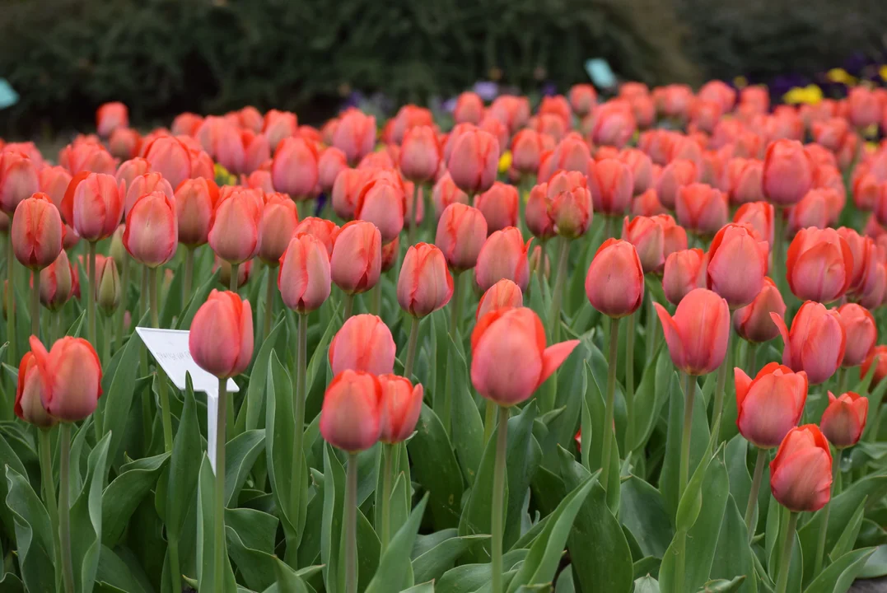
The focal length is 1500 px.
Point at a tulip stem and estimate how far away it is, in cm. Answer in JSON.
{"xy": [220, 488], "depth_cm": 132.2}
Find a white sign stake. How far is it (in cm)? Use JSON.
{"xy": [182, 366], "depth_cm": 144.2}
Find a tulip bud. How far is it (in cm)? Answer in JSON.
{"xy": [515, 347], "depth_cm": 121.4}
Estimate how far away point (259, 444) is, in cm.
153.0
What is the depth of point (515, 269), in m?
1.594
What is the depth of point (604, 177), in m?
1.948
